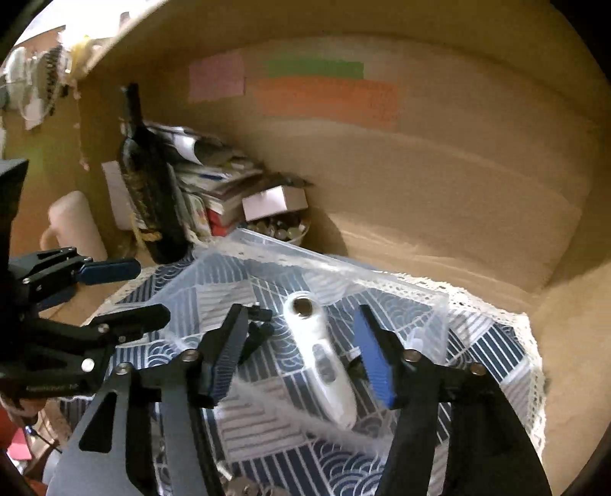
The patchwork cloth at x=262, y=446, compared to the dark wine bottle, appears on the right side in the image.
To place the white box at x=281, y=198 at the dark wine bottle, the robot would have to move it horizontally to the left in the image.
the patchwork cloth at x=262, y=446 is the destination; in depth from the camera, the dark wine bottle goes closer
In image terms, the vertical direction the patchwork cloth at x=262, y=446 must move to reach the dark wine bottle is up.
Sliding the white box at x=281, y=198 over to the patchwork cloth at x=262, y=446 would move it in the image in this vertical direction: down.
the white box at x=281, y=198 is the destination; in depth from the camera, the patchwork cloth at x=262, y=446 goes farther
